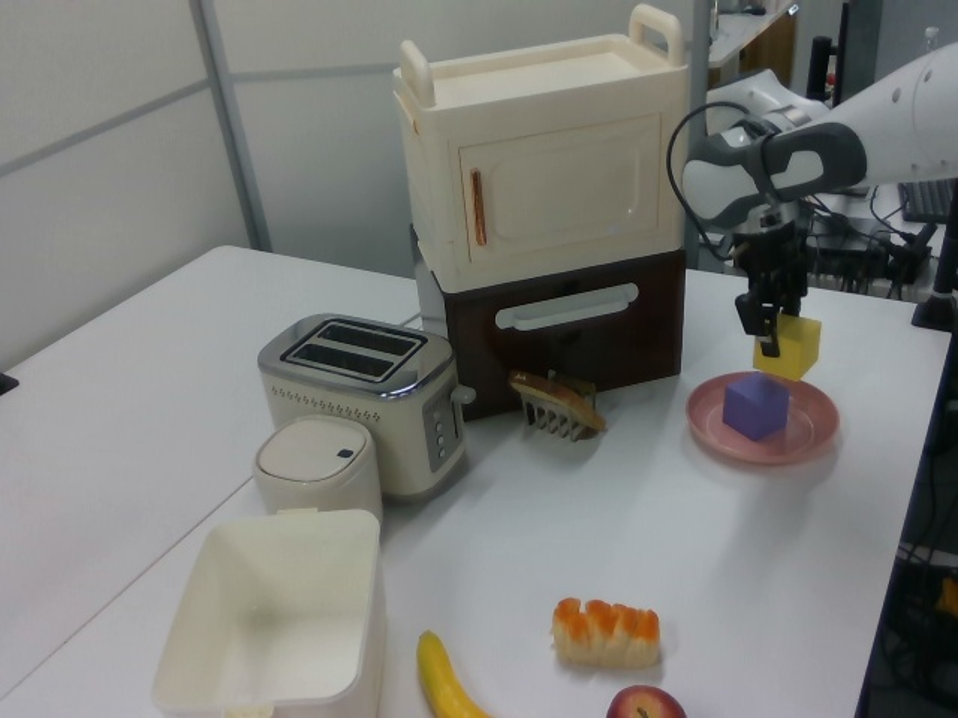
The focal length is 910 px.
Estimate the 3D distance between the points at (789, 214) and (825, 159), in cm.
28.4
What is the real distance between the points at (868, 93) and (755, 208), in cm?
19.6
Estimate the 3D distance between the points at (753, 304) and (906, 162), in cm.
36.0
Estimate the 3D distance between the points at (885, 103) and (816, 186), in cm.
9.5
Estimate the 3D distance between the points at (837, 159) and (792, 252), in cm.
32.4
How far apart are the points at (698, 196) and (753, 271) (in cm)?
19.6
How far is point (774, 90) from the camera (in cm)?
100.9
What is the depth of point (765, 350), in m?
1.180
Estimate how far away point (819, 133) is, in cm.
81.3
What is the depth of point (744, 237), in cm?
112.2
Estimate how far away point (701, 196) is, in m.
0.975
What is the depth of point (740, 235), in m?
1.130
